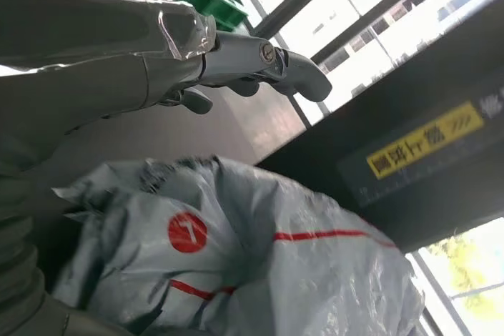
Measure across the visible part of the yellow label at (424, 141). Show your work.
Real span ≈ 2.4 cm
Edges: (418, 128), (431, 153)
Span in pixels = √((431 − 418)² + (153 − 128)²) = 28 px
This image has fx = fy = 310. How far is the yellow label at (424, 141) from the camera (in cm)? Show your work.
Distance = focal length × real span / span in pixels = 310 × 2.4 / 28 = 26.6 cm
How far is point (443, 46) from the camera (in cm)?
25.3
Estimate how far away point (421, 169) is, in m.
0.270
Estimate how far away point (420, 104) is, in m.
0.266
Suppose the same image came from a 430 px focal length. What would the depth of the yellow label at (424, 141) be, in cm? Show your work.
Distance = focal length × real span / span in pixels = 430 × 2.4 / 28 = 36.9 cm
